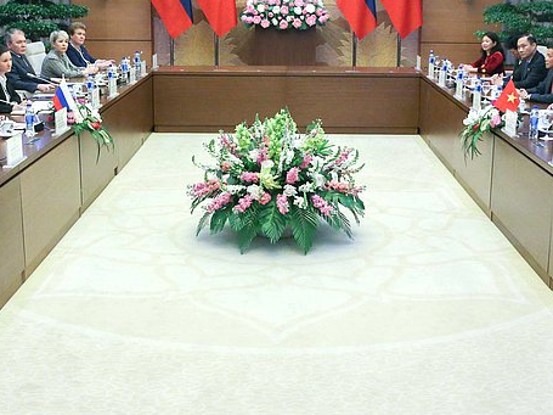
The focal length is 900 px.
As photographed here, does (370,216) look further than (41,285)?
Yes

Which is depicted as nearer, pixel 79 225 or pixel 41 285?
pixel 41 285

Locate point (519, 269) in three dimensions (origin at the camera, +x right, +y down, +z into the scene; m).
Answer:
(1.29, 0.33, 4.78)

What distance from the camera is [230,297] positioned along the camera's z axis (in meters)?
4.30

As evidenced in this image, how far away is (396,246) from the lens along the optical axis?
16.9 ft

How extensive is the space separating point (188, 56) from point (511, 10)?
3.71 meters

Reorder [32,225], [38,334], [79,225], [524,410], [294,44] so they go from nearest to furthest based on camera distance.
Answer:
1. [524,410]
2. [38,334]
3. [32,225]
4. [79,225]
5. [294,44]

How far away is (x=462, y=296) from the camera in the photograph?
14.3 ft

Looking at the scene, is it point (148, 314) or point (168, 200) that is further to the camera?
point (168, 200)

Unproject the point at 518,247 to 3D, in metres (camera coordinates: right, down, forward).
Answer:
(1.36, 0.23, 5.10)

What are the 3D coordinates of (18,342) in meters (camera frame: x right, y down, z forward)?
(-1.07, 0.56, 3.77)

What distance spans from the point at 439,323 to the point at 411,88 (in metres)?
4.93

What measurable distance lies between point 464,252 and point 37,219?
92.3 inches

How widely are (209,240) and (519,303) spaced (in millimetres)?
1814

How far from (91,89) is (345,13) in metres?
4.11

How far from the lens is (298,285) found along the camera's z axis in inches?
176

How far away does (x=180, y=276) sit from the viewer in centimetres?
458

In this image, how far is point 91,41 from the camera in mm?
10313

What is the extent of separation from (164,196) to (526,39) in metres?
3.40

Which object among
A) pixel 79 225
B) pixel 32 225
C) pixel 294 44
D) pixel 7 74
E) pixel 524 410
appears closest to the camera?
pixel 524 410

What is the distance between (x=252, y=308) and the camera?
416cm

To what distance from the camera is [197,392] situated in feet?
10.9

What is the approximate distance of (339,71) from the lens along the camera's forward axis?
8.75m
